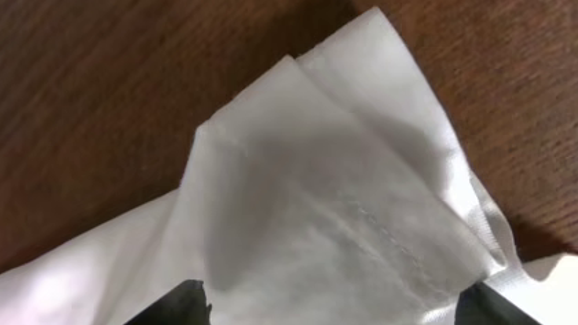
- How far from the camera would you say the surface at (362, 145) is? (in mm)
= 98
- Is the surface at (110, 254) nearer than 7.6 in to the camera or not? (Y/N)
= Y.
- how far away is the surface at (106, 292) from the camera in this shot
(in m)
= 0.149
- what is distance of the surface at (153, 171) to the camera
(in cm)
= 13.9
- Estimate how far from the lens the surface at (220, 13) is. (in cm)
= 11.5
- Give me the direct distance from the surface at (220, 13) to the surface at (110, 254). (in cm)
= 8.3
